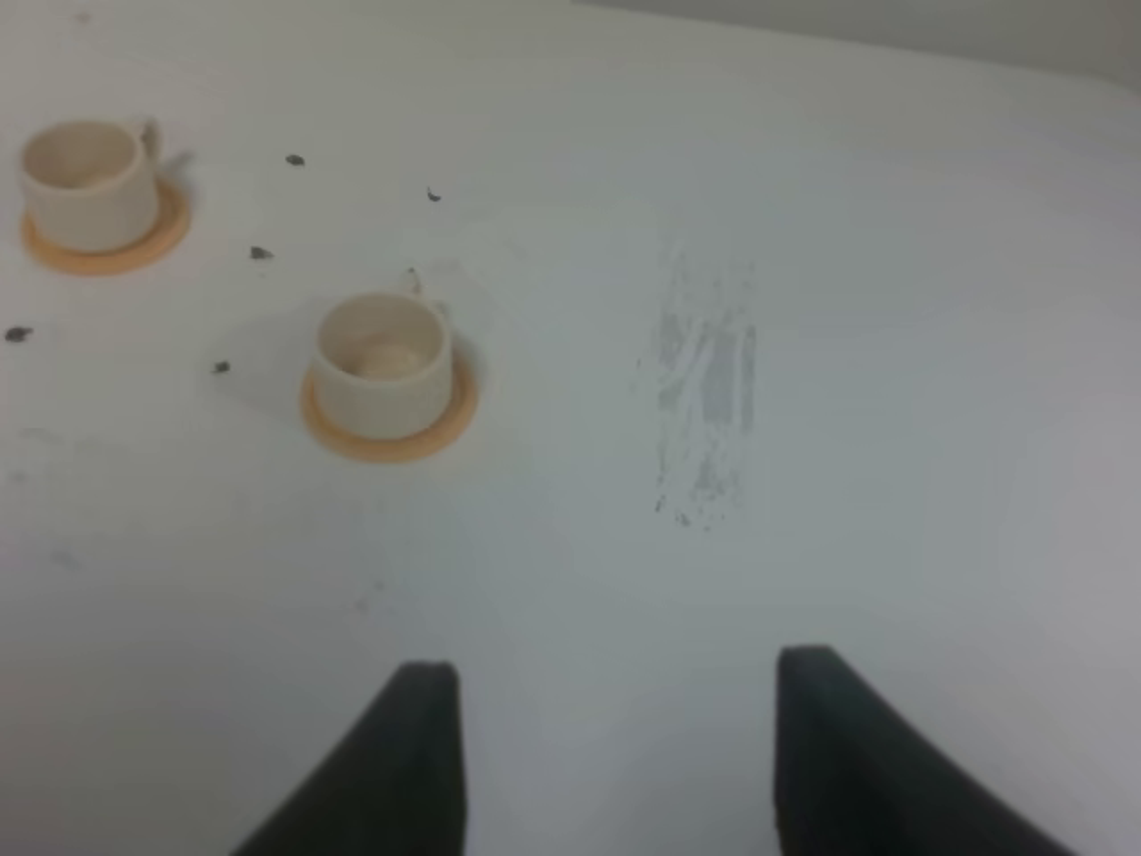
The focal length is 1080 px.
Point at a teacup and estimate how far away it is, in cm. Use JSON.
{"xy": [90, 173], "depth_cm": 51.6}
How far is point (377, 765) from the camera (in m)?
0.092
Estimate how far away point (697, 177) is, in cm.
59.3
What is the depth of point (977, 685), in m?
0.406
